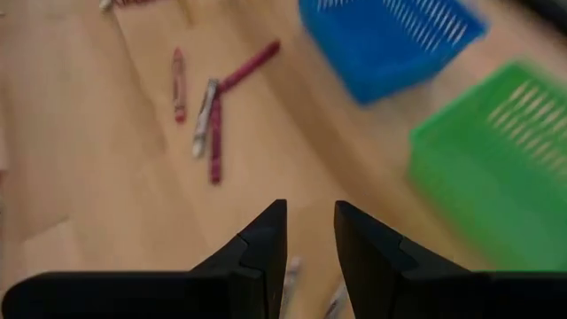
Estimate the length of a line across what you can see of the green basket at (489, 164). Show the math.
Actual size ≈ 12.4 cm
Opposite edges: (488, 80), (488, 258)
Size in pixels = 258 − 80 = 178 px
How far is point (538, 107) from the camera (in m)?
0.21
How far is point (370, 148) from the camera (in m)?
0.25
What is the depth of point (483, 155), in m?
0.23
